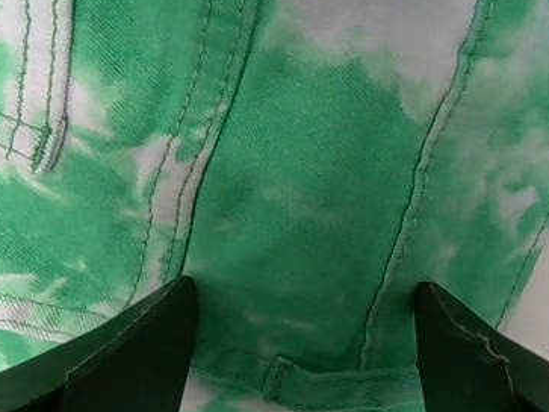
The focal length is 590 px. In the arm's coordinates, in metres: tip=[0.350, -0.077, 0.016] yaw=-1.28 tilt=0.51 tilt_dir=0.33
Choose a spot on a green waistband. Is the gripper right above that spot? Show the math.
Green waistband: at (330, 391)
Spot straight below the gripper: (305, 296)
Offset right in the picture ~ 0.006 m
Offset up in the picture ~ -0.025 m
Picture right, in the arm's axes = (cos(yaw), sin(yaw)) = (cos(-1.28), sin(-1.28)) = (0.287, -0.958)
Picture up, in the arm's axes = (-sin(yaw), cos(yaw)) = (0.958, 0.287)
Move = offset right * picture right + offset up * picture up = 0.006 * (0.287, -0.958) + (-0.025) * (0.958, 0.287) = (-0.022, -0.013) m
New position = tip + move = (0.350, -0.077) + (-0.022, -0.013) = (0.328, -0.090) m
Distance to move = sqrt((-0.022)**2 + (-0.013)**2) = 0.026 m
Lined up (within 0.02 m)? 0.026 >= 0.02, so no
